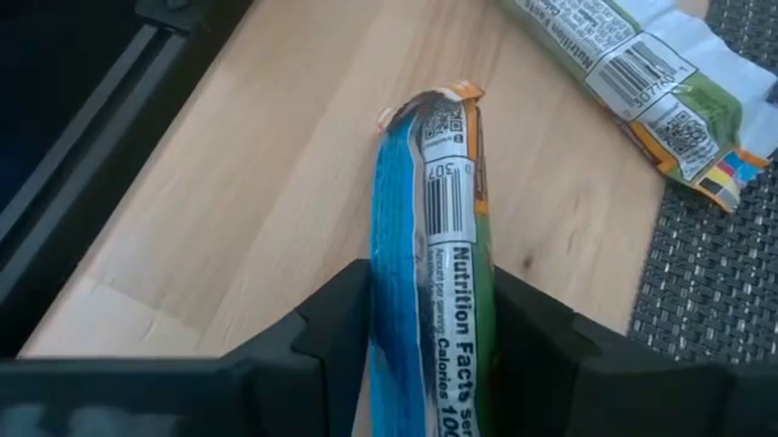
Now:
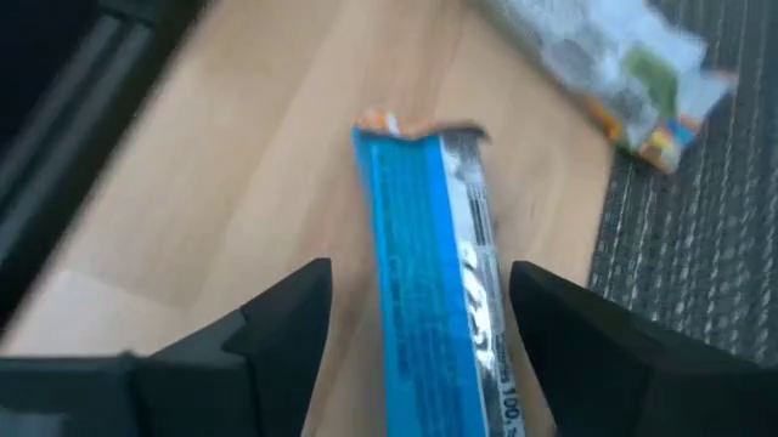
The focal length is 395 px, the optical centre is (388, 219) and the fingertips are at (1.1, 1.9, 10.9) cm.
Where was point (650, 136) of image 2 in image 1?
[707, 172]
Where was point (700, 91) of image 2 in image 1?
[765, 127]
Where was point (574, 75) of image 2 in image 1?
[622, 102]
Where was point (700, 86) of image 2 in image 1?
[765, 122]
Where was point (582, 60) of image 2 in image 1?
[633, 85]
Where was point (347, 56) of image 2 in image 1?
[381, 66]
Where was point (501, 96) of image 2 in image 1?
[542, 122]
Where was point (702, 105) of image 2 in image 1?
[766, 142]
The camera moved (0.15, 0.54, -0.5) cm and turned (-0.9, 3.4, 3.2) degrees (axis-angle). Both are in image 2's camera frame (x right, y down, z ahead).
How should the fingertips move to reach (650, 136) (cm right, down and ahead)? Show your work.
Match in image 1: (707, 172)
Lens distortion: small
Without the rotation = (707, 172) rotated by (0.9, -3.4, -3.2) degrees = (668, 152)
Disparity in x = 668 − 650 = 18 px
Pixels from centre = 668 − 388 = 280 px
Depth = (focal length × move right − pixels from centre × move ahead) ÷ disparity = (395 × 0.15 − 280 × (-0.5)) ÷ 18 = (59.25 − (-140)) ÷ 18 = 199.25 ÷ 18 = 11.1 cm
Right of the camera ≈ 7.5 cm
Down from the camera ≈ -2.4 cm
From the fingertips = (right, down, depth) − fingertips = (7.5, -2.4, 11.1) − (1.1, 1.9, 10.9) = (6.4, -4.3, 0.2) cm
Would closing now pinch that exact spot? no
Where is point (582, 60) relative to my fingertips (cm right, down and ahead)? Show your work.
Match in image 1: (633, 85)
Lens distortion: small, but the shift is too small to rely on once the turn is undone
Depth by eye ≈ 11.5 cm
Right of the camera = (x − centre x) × depth ÷ focal length = (582 − 388) × 11.5 ÷ 395 = 5.6 cm
Down from the camera = (y − centre y) × depth ÷ focal length = (60 − 219) × 11.5 ÷ 395 = -4.6 cm
From the fingertips = (right, down, depth) − fingertips = (5.6, -4.6, 11.5) − (1.1, 1.9, 10.9) = (4.5, -6.5, 0.6) cm
Would closing now pinch that exact spot? no
